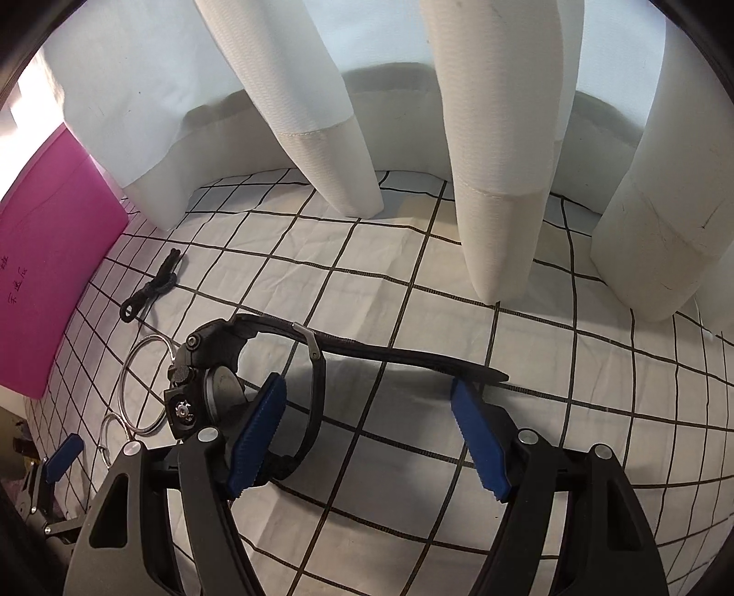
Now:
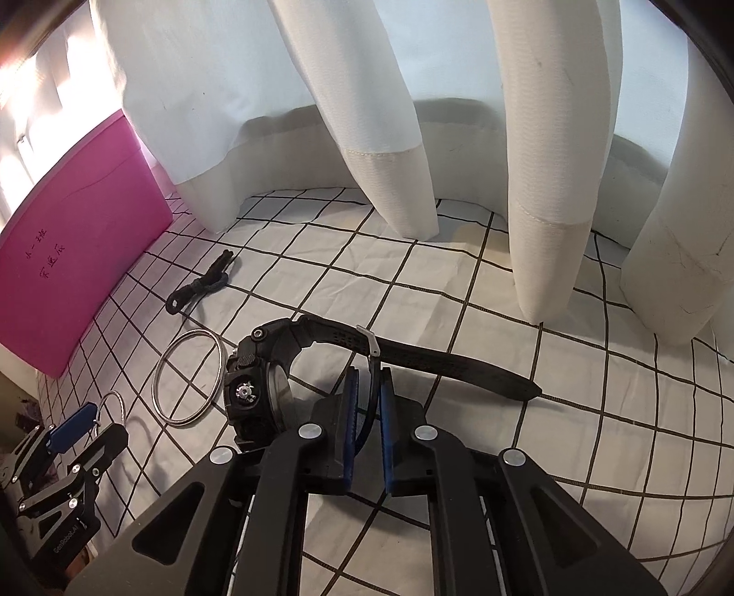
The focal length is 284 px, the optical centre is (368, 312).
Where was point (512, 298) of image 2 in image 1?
[464, 276]
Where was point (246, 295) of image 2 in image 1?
[192, 294]
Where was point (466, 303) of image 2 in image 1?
[411, 285]
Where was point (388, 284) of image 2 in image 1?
[328, 271]
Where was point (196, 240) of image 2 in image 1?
[149, 241]
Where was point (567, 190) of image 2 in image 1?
[511, 155]
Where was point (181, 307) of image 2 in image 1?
[137, 313]
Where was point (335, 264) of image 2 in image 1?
[275, 253]
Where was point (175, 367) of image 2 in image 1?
[136, 375]
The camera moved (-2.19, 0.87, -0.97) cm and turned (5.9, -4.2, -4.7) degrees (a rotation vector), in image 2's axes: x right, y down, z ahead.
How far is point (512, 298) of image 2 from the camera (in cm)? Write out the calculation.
Match in image 1: (464, 276)
Lens distortion: too large to triangulate
Depth by eye ≈ 15.4 cm
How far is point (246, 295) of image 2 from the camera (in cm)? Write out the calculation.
Match in image 1: (192, 294)
Lens distortion: too large to triangulate
Depth by eye ≈ 19.5 cm
